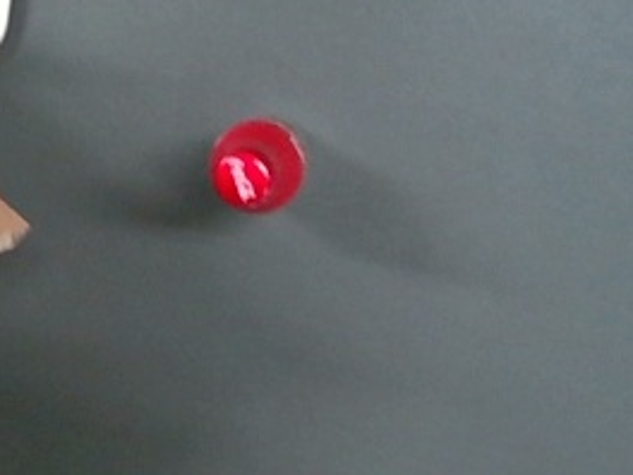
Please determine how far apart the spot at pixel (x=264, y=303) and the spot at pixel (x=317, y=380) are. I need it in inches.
Approximately 2.6 in.
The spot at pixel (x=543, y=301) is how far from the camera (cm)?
Maybe 63.4 cm.
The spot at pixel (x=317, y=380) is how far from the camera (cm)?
About 64.4 cm from the camera.
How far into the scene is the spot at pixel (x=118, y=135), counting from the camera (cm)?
62.1 cm from the camera.
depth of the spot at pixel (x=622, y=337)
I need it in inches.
It's about 25.1 in away.
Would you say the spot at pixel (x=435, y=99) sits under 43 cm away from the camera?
Nope
